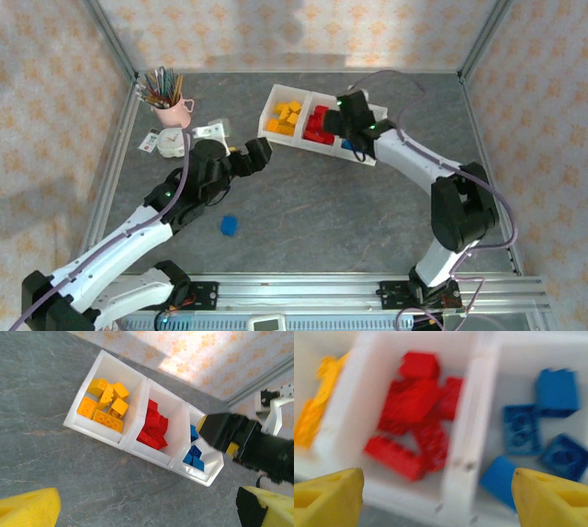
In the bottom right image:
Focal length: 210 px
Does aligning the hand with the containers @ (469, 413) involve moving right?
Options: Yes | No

Yes

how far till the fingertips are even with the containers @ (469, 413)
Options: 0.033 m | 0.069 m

0.069 m

